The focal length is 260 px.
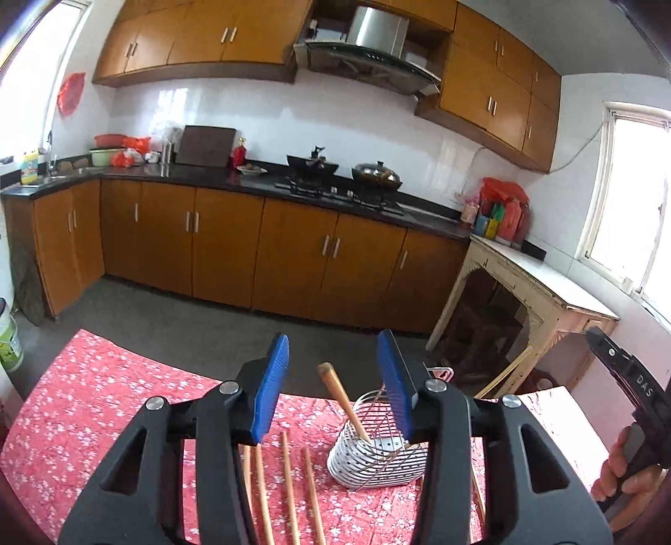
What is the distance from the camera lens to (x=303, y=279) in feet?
4.603

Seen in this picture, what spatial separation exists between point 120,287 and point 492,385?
1912 mm

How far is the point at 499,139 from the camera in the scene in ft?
4.267

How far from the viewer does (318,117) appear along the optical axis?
1523 millimetres

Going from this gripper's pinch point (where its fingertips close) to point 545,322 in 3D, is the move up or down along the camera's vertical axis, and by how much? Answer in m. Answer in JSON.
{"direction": "down", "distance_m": 0.150}

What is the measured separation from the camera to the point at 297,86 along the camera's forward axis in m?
1.418

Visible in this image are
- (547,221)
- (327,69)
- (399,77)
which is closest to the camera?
(399,77)

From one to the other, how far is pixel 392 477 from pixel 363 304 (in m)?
1.277

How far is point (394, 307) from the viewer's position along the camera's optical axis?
1.532 meters

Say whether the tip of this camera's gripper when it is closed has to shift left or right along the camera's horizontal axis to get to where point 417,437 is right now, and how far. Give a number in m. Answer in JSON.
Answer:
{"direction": "right", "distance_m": 0.024}

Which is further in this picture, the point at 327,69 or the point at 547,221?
the point at 547,221

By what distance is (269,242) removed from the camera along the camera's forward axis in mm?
1293

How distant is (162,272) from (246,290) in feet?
1.806

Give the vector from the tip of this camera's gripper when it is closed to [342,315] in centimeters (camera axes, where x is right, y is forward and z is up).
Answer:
(4.5, 140.0, -22.1)

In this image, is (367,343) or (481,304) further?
(367,343)

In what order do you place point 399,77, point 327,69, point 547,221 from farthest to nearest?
1. point 547,221
2. point 327,69
3. point 399,77

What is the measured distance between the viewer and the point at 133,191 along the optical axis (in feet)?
3.545

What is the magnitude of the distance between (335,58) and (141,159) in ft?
4.864

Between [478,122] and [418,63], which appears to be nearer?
[478,122]

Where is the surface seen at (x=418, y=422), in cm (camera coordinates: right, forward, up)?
(2.4, 6.4, -4.4)

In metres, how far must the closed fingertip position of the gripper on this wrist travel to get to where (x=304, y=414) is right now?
0.276

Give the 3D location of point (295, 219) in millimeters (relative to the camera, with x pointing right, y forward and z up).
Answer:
(-197, 1251, 264)

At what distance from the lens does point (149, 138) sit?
4.426 ft

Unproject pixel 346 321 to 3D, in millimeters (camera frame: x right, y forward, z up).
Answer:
(71, 1556, -299)

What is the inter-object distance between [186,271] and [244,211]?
517 mm

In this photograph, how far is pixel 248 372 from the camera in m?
0.085

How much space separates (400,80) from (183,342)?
192.5cm
